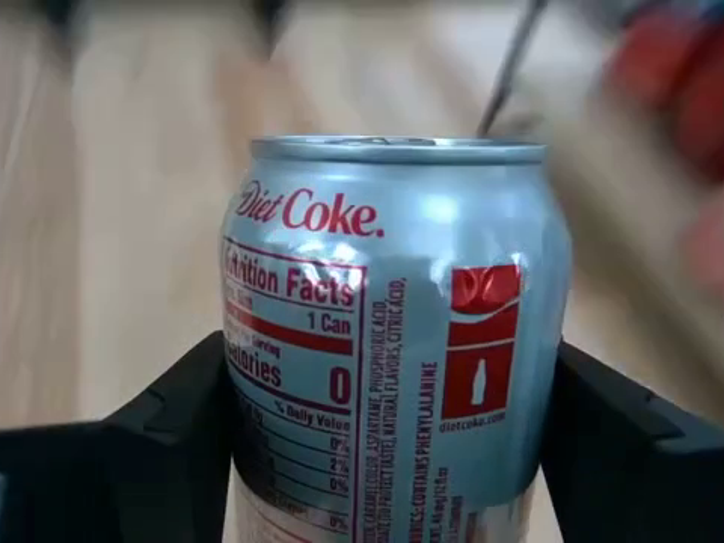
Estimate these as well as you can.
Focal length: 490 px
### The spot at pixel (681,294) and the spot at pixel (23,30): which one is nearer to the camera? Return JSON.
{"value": "spot at pixel (681,294)"}

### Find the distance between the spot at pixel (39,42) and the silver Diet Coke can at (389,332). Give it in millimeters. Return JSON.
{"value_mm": 454}

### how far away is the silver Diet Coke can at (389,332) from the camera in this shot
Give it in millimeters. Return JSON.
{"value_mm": 65}

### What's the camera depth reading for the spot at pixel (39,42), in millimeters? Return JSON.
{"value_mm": 380}

